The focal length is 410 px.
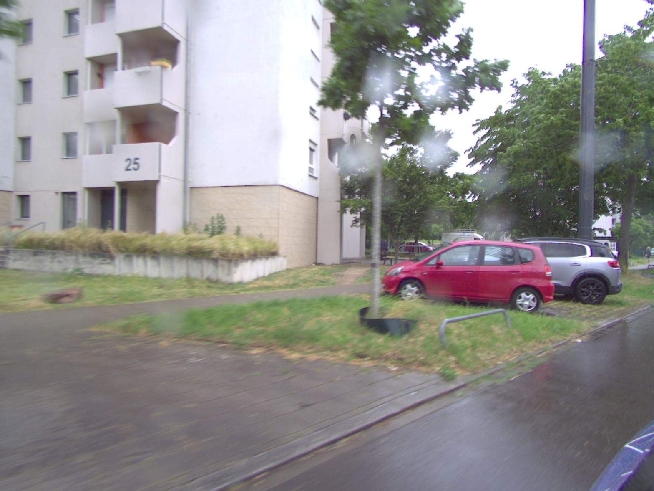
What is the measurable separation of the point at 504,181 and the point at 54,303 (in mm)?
24434

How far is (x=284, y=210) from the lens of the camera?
1556 cm

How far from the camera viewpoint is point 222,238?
43.6 ft

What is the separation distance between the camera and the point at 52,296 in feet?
25.4

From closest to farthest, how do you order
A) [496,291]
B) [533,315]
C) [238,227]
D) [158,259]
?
[533,315] < [496,291] < [158,259] < [238,227]

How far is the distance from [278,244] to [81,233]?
6.87 m

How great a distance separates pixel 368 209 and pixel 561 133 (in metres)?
8.34

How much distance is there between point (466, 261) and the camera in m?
9.57

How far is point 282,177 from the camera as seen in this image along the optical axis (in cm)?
1522

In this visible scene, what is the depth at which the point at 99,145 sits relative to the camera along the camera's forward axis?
17475 millimetres

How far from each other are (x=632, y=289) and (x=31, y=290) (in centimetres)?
1703

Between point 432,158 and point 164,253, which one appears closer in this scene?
point 164,253

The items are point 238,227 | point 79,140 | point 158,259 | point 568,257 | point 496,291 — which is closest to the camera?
point 496,291

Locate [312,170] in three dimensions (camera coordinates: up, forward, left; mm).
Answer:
(3383, 19270, 695)

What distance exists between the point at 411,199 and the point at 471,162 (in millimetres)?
12215

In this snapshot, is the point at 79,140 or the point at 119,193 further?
the point at 79,140

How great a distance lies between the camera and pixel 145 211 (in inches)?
663

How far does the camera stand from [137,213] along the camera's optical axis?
16989 mm

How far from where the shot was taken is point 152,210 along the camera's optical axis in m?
16.8

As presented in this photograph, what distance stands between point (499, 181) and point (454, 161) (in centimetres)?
1412

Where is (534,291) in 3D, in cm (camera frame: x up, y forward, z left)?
(-96, 926, -451)

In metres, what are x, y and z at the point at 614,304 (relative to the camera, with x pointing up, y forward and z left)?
(-1.44, 11.03, -7.34)

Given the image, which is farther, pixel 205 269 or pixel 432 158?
pixel 432 158
